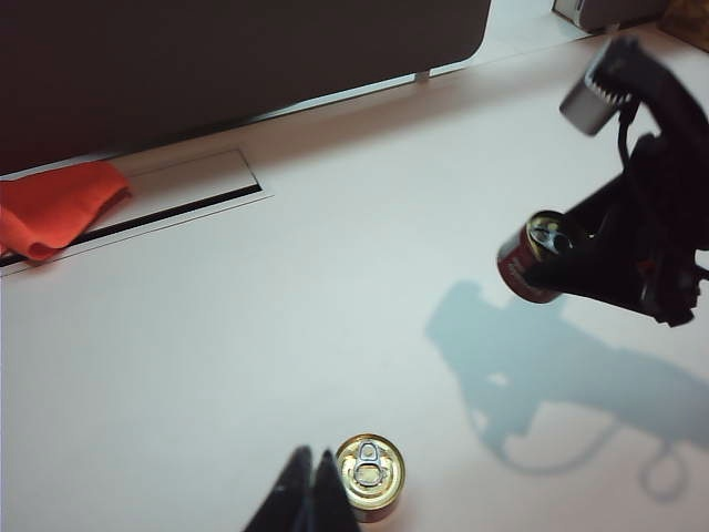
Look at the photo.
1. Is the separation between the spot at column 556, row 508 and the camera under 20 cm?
No.
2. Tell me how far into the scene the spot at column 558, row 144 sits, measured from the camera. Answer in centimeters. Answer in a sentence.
The distance between the lens and the spot at column 558, row 144 is 70.0 cm.
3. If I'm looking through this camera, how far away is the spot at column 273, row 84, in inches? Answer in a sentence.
Along the camera's viewing axis, the spot at column 273, row 84 is 26.3 in out.
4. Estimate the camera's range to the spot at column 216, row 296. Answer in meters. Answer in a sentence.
From where the picture was taken, the spot at column 216, row 296 is about 0.518 m away.
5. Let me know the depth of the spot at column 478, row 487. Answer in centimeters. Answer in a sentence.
The estimated depth of the spot at column 478, row 487 from the camera is 40.1 cm.
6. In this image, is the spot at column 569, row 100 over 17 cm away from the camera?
Yes.
